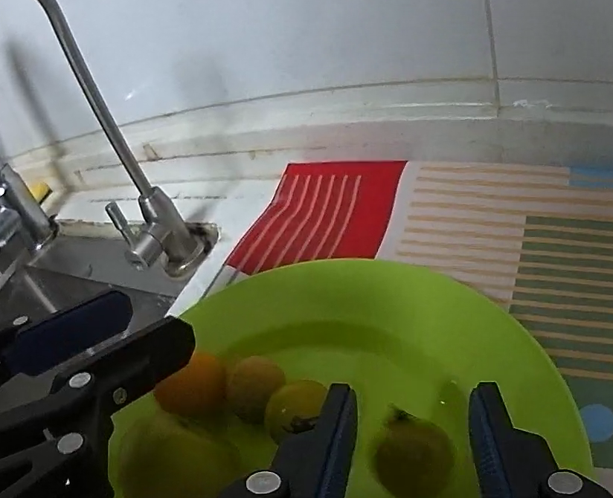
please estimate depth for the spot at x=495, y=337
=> 165 millimetres
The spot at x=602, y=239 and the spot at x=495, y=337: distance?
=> 91 millimetres
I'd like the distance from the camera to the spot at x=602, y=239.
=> 197 millimetres
